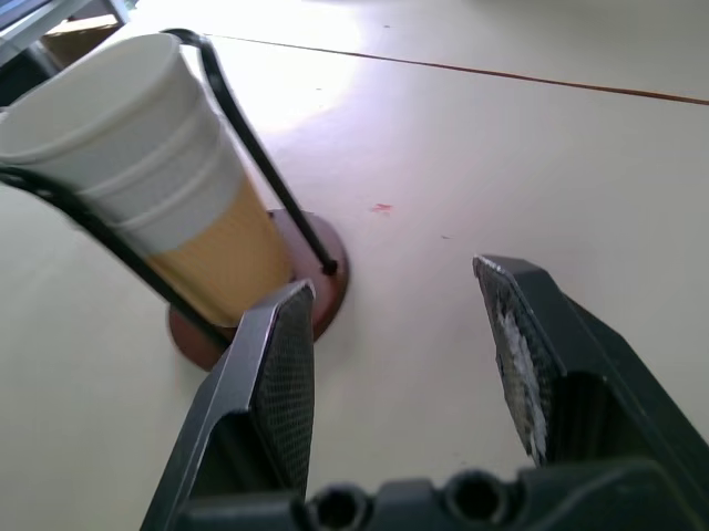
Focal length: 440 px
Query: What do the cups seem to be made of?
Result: They seem to be made of paper.
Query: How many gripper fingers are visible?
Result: Two fingers.
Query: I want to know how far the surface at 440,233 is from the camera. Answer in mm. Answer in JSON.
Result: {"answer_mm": 218}
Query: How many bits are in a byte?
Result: Eight bits.
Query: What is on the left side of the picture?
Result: It is a stack of paper cups in a holder.
